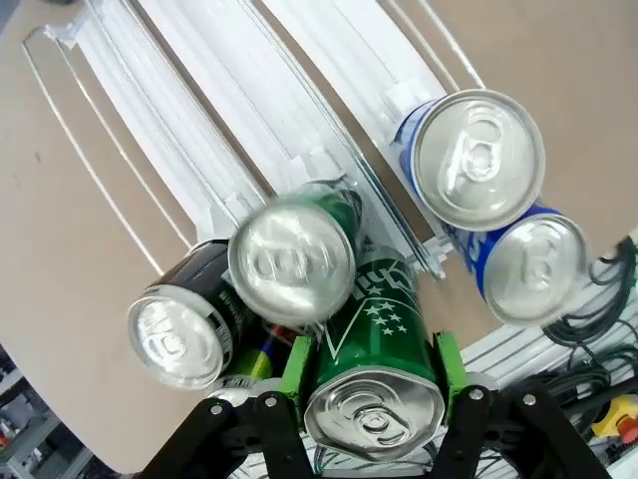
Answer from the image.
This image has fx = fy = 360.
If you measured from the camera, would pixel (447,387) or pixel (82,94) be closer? Pixel (447,387)
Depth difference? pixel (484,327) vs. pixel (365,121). 4.6 centimetres
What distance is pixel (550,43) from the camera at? 20.9 centimetres
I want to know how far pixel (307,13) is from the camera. 22.4 centimetres
